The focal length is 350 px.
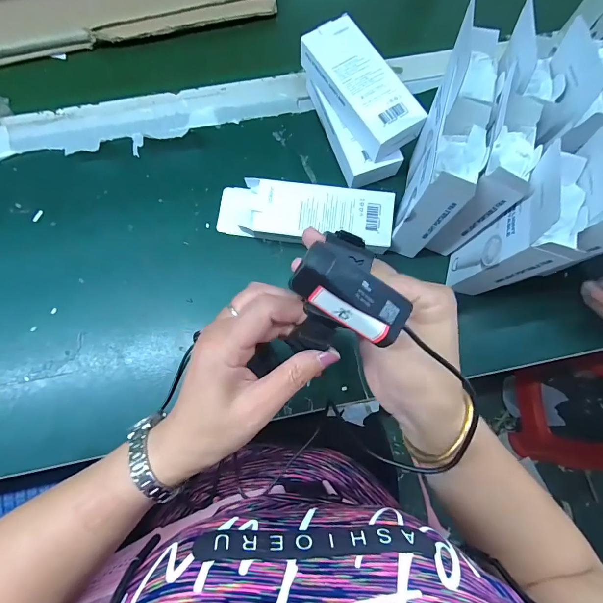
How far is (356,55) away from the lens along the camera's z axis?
0.404 meters

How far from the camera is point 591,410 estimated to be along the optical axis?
45.51 inches

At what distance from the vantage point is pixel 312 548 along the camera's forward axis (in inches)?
7.77

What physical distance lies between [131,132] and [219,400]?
410 millimetres

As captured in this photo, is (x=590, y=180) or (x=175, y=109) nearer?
(x=590, y=180)

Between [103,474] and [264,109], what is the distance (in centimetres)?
45.5

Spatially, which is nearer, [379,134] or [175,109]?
[379,134]

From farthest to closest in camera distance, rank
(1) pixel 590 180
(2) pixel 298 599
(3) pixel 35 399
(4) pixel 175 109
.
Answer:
(4) pixel 175 109, (3) pixel 35 399, (1) pixel 590 180, (2) pixel 298 599

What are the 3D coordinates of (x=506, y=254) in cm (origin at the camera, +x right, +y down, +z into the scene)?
(18.2, -4.2, 31.0)

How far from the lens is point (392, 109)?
15.29 inches

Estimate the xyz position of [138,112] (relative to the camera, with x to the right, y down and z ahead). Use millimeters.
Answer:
(-216, -252, 465)

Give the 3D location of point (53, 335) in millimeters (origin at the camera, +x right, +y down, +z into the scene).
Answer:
(-293, 40, 413)

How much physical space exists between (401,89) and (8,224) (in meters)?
0.501

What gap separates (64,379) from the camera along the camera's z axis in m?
0.403

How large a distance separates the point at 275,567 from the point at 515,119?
37.3 cm

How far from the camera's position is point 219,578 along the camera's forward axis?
7.08 inches

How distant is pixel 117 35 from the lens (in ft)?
1.578

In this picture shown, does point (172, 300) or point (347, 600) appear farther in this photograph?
point (172, 300)

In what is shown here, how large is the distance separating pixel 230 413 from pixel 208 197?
0.315 m

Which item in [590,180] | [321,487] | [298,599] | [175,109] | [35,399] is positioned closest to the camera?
[298,599]

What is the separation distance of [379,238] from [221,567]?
1.096ft

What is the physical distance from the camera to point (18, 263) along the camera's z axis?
429 mm

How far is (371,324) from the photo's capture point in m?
0.195
